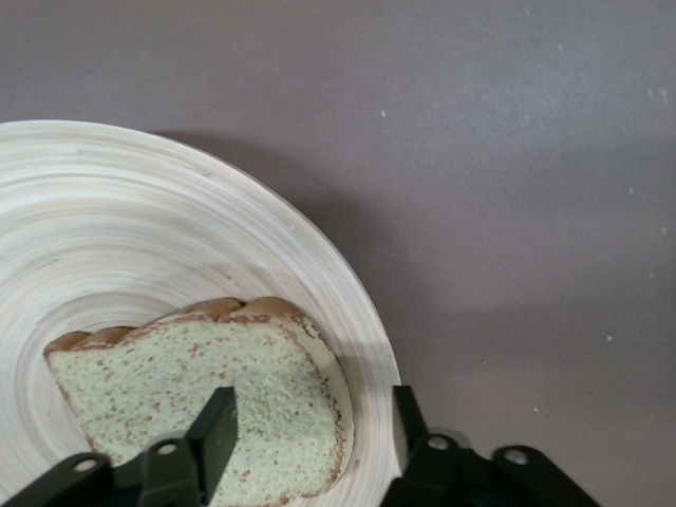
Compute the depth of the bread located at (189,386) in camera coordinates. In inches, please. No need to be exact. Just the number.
8
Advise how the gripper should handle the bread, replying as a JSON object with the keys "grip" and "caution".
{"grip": "Close the jaws gently on opposite edges of the bread", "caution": "Use low force, as it is soft and can squash or tear"}
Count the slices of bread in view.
One slice
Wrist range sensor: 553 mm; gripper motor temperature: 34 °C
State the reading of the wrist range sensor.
The wrist range sensor reads 553 mm.
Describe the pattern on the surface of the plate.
The plate has fine concentric rings in pale cream and greyish tones.
